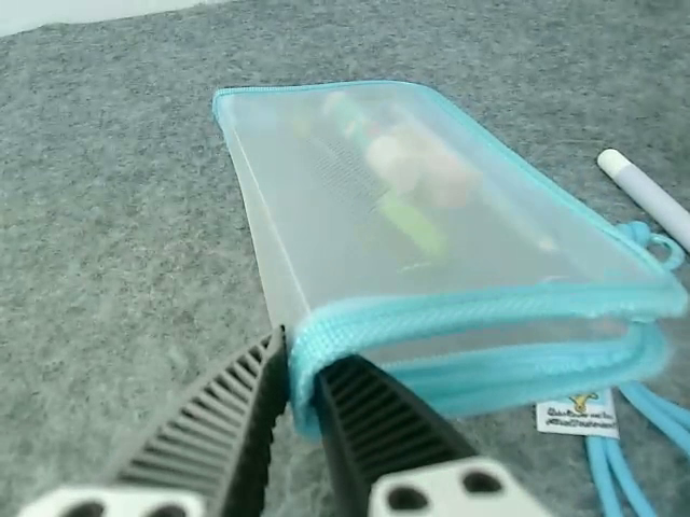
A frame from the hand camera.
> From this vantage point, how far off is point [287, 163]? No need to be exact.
Approx. 22 centimeters
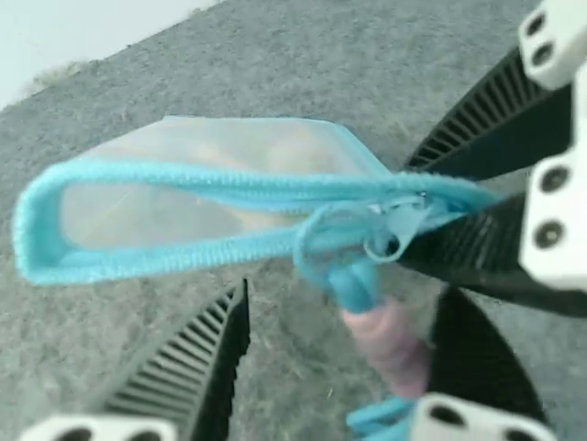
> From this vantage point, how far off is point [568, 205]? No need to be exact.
Approx. 7 centimeters
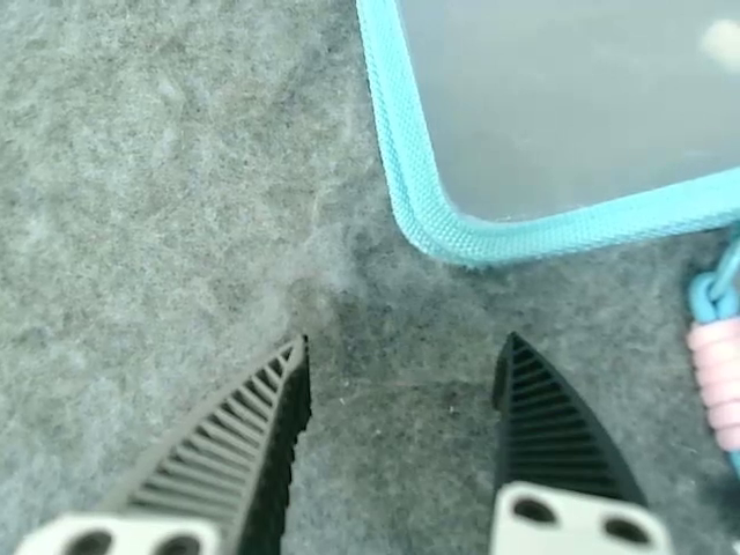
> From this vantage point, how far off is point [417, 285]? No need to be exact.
Approx. 15 centimeters
